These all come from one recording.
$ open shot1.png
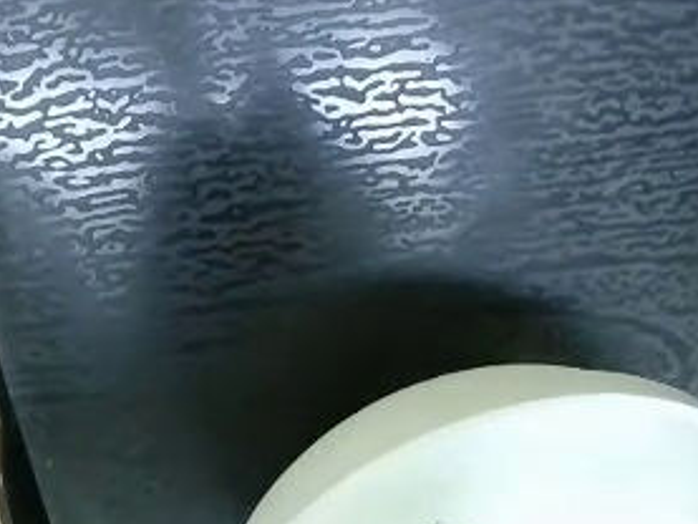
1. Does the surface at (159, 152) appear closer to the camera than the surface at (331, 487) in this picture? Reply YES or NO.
NO
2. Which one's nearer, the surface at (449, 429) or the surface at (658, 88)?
The surface at (449, 429)
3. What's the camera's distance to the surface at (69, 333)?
165 mm
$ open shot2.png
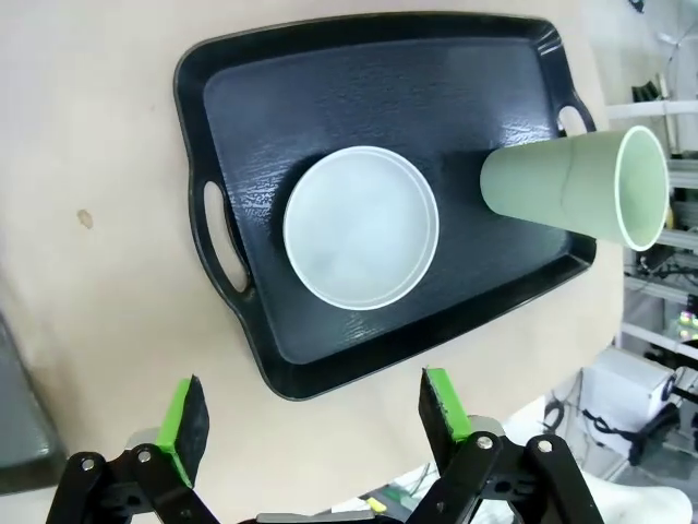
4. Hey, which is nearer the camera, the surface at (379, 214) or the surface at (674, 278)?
The surface at (379, 214)
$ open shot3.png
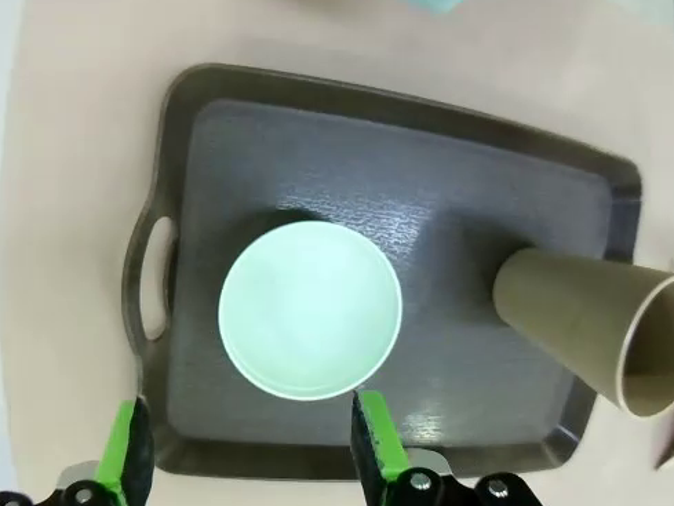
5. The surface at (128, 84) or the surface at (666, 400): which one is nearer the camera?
The surface at (666, 400)
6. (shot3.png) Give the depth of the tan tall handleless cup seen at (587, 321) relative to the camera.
264 mm
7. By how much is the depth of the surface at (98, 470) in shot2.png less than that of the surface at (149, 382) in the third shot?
241 mm
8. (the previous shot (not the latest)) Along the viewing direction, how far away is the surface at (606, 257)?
452 mm
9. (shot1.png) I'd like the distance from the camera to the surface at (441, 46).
163 mm
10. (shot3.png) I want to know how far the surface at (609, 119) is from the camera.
397 mm
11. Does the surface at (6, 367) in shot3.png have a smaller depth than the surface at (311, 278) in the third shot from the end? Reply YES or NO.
NO
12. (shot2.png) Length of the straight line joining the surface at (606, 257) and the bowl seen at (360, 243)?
376 mm
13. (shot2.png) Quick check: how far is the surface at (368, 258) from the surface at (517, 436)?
473 mm
